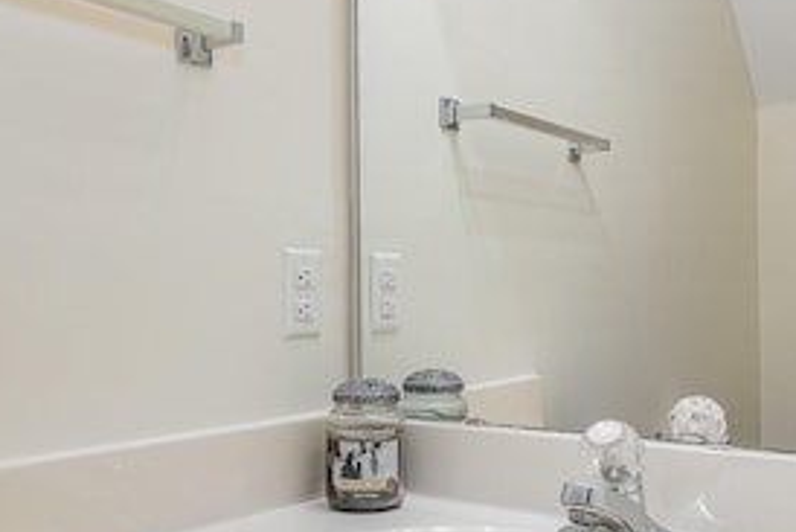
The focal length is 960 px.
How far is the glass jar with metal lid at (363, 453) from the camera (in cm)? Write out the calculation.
Edges: (364, 377), (363, 513)
Actual span ≈ 16.8 cm
Apparent span = √((364 - 363)² + (513 - 377)²) = 136 px
Distance = focal length · actual span / apparent span = 960 · 16.8 / 136 = 118.6 cm
